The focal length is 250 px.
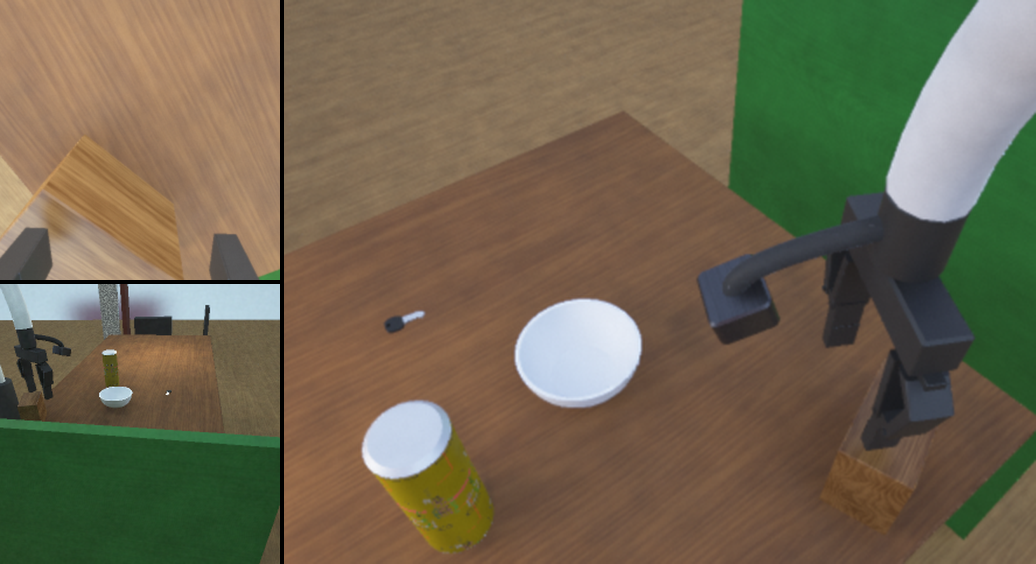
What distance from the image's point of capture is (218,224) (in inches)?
8.59

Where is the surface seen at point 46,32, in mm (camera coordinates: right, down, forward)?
(-61, -70, 172)

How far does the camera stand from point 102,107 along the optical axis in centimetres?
18.7

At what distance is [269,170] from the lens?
0.198 metres

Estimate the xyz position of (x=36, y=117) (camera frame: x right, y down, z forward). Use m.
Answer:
(-0.076, -0.016, 0.192)

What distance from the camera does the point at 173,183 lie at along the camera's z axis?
0.206 meters

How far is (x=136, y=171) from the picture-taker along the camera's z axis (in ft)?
0.669

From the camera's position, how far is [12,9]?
0.552 feet

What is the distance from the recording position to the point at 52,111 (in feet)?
0.623

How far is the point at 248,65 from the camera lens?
17.2 cm

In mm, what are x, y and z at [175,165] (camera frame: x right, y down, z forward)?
(28, 21, 201)

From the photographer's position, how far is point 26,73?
0.596 ft
